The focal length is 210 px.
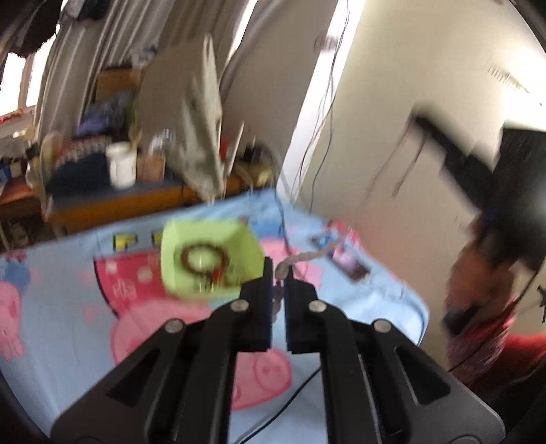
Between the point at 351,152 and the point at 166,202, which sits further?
the point at 351,152

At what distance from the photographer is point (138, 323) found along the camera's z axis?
21.8 centimetres

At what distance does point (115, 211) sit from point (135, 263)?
171 mm

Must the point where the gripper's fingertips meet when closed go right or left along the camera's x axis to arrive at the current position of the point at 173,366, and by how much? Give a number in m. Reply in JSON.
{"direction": "left", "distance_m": 0.032}

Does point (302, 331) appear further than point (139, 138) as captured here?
No

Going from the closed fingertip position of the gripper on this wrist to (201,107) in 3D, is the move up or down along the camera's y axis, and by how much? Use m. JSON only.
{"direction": "up", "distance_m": 0.288}

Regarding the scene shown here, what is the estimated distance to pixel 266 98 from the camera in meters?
0.640

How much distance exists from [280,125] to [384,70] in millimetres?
393

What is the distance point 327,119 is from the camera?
64.8 cm

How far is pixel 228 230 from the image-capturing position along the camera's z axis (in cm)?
41.2

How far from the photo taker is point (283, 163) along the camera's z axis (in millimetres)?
649

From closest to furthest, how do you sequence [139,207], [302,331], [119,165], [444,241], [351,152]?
1. [302,331]
2. [119,165]
3. [139,207]
4. [444,241]
5. [351,152]

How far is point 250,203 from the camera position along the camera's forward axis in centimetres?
61.8

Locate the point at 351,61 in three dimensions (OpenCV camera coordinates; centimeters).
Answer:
(25.4, -52.1, 53.5)

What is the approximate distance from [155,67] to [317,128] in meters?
0.650

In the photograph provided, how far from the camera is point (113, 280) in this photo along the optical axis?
256 mm

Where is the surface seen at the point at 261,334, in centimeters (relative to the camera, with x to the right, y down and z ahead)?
(-0.5, 4.3, 6.7)

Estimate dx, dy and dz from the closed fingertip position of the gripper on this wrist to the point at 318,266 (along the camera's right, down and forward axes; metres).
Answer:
(0.092, 0.075, 0.315)

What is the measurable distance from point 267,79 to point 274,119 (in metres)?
0.161

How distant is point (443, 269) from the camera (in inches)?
18.90

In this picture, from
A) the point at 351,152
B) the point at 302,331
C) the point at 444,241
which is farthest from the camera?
the point at 351,152

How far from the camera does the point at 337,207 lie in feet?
2.285

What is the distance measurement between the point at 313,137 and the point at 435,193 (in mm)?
436

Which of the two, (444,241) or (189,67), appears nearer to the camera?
(189,67)

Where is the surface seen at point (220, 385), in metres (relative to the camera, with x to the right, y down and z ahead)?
(-0.015, 0.046, 0.042)

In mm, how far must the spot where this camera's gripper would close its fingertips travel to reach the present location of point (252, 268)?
252

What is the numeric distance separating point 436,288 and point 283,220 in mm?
541
